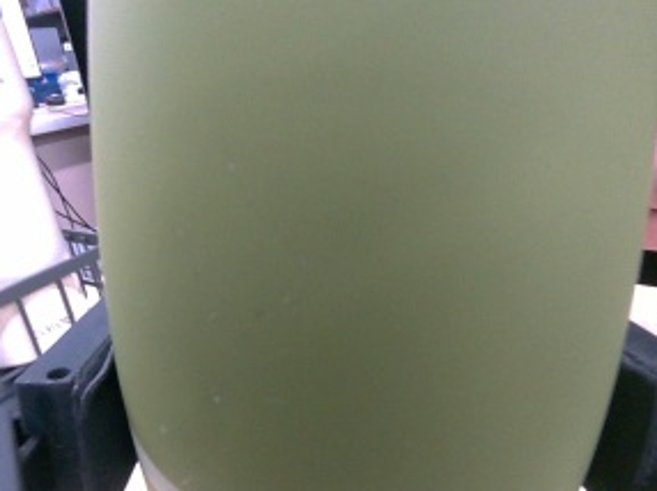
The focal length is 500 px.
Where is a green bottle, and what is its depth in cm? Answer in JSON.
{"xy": [377, 230], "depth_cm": 4.5}
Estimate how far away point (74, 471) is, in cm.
7.2
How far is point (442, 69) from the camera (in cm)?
4.1
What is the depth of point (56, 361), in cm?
7.4
